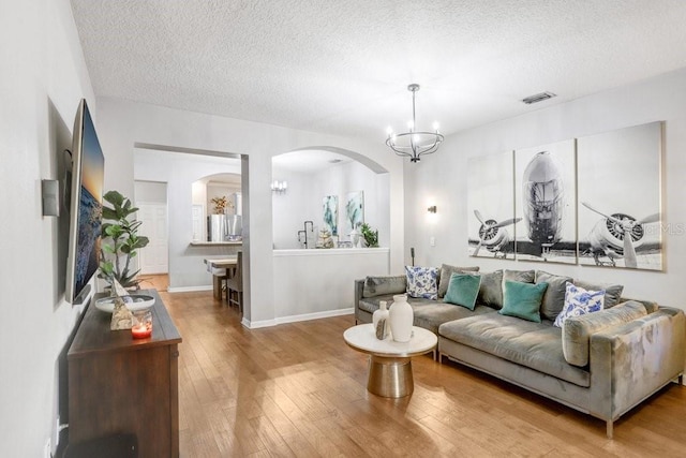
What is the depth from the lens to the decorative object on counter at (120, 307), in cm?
213.9
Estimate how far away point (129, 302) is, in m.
2.461
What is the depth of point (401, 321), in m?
2.947
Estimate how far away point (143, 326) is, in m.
2.008
